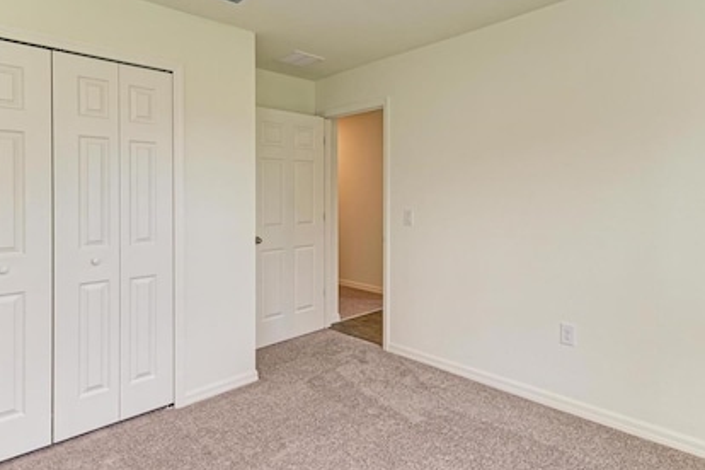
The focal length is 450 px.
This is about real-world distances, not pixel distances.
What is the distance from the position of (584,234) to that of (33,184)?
2876 millimetres

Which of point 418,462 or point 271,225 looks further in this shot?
point 271,225

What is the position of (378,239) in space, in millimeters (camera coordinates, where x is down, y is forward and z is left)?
(31, 5741, -349)

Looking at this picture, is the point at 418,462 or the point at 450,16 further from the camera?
the point at 450,16

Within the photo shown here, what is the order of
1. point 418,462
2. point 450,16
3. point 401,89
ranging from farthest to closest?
point 401,89
point 450,16
point 418,462

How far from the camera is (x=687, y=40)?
2.02 meters

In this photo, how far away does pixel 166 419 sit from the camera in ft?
8.59

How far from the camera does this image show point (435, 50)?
3.14 m

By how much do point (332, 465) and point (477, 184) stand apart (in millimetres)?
1870

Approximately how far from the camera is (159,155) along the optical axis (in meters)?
2.60

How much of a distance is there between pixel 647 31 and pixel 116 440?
3.41m

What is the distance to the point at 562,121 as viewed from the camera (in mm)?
2516

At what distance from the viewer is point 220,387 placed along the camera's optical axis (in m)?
2.95

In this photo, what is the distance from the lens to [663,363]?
2245 millimetres

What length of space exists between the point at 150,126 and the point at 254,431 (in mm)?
1772

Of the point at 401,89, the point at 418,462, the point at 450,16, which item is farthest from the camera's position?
the point at 401,89

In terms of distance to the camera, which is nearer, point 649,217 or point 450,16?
point 649,217

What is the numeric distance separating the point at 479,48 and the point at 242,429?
2722 millimetres

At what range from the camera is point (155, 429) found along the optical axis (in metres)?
2.51

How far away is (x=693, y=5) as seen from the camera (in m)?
1.98

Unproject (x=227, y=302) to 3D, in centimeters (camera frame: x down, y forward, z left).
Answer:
(42, 298, 80)

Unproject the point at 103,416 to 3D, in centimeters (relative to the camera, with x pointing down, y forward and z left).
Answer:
(95, 252, 132)

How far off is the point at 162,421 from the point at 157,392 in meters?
0.18
